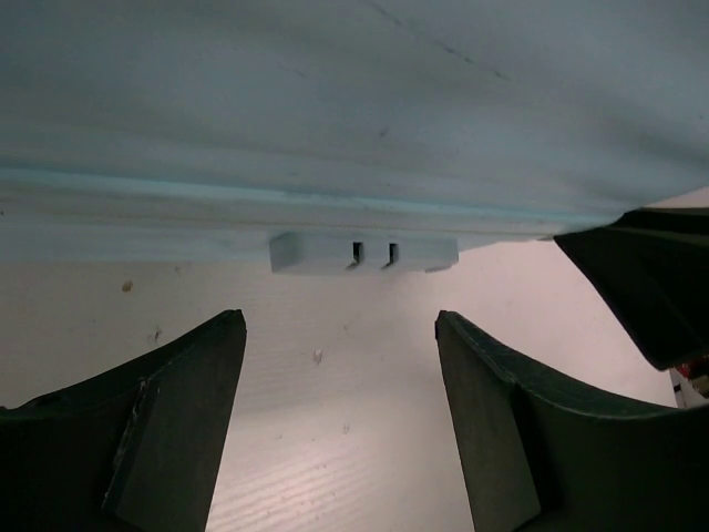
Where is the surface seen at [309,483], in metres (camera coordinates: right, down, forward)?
(-0.024, 0.119, 0.240)

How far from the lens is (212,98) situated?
0.069 metres

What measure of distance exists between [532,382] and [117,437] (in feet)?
0.245

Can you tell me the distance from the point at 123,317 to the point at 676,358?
25.9 cm

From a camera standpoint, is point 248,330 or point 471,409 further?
point 248,330

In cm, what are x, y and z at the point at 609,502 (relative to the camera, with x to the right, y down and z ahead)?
(3.2, 2.9, 5.3)

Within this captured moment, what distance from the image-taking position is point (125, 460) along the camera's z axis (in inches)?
2.87

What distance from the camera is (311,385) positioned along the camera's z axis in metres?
0.252

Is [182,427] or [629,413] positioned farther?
[182,427]

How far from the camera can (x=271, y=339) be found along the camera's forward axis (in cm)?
24.4

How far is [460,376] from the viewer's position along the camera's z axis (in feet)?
0.378

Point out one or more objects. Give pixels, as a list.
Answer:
- small white stud [363,253]

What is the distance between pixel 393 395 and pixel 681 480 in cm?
24.9

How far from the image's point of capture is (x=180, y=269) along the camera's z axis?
0.736ft

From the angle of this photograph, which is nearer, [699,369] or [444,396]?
[699,369]

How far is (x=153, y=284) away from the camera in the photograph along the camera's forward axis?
216 millimetres

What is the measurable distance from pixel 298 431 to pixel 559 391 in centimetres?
19.1

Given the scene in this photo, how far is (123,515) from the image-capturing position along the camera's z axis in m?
0.074
